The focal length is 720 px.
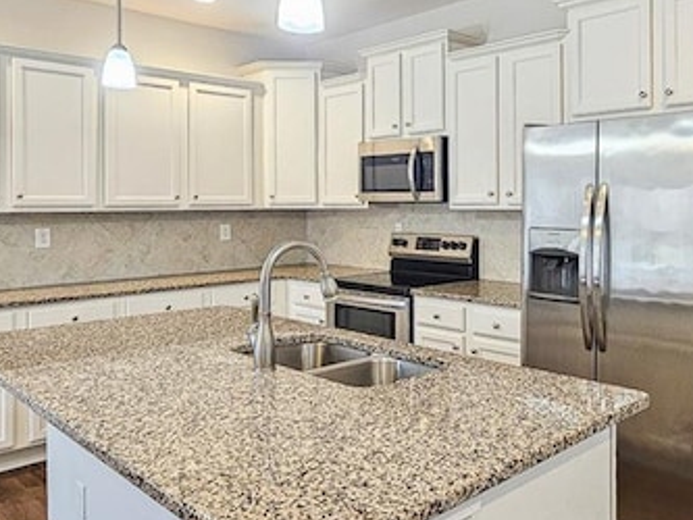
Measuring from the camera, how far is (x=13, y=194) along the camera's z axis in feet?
13.5

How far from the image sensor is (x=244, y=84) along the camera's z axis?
16.5 ft

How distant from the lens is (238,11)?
191 inches

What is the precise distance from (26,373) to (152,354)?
1.15 ft

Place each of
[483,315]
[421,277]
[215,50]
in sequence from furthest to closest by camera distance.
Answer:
1. [215,50]
2. [421,277]
3. [483,315]

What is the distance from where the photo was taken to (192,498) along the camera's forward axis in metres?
1.13

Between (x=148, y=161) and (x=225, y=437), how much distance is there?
345cm

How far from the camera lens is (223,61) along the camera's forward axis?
533cm

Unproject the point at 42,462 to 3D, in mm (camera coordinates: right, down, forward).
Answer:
(-1647, 1120, 4077)

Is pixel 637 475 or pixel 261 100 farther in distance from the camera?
pixel 261 100

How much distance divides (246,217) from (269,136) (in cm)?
65

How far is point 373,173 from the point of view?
4.52 meters

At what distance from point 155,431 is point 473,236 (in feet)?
10.3

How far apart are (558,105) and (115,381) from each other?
8.33 feet

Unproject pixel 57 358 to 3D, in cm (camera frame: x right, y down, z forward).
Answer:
(-84, 30, 220)

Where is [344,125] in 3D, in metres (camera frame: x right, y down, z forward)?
(0.00, -0.87, 4.83)

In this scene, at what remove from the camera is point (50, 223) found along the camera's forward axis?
14.9 ft

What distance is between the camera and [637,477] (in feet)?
8.82

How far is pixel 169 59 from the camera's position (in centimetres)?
506

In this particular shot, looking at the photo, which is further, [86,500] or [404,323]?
[404,323]

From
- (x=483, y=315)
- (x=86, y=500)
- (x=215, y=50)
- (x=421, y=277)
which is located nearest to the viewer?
(x=86, y=500)

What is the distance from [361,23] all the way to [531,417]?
407 cm

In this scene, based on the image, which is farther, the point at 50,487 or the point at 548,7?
the point at 548,7
